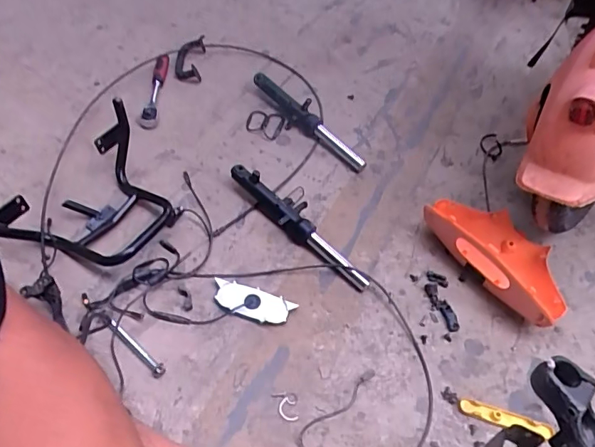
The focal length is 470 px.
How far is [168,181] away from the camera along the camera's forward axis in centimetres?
100.0

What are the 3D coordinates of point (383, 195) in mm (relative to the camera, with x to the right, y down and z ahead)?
(207, -67, 1115)

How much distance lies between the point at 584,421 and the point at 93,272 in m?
0.77

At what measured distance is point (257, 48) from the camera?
144.0 centimetres

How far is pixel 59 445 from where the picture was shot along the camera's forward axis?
0.23 m

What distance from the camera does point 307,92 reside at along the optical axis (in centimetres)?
130.9

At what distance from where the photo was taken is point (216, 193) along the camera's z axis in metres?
1.02

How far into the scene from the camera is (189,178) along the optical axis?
102.5 centimetres

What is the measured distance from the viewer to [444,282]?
3.081 ft

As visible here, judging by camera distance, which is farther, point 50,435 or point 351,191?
point 351,191

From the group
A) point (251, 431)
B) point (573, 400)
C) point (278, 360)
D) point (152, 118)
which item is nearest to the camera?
point (573, 400)

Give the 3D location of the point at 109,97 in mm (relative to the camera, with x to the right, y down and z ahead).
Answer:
(-423, -282, 1047)

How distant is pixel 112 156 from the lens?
972 mm

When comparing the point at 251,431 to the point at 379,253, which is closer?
the point at 251,431

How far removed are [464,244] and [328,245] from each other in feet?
0.88

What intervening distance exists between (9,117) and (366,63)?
1092mm

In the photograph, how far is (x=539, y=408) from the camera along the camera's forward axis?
31.04 inches

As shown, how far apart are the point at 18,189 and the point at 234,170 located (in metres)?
0.42

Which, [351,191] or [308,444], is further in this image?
[351,191]

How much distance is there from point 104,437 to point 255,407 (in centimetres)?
53.3

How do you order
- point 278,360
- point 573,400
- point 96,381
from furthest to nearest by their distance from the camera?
point 278,360 > point 573,400 > point 96,381

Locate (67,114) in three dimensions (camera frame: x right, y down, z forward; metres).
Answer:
(-0.517, -0.245, 1.046)

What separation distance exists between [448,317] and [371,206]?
0.32 m
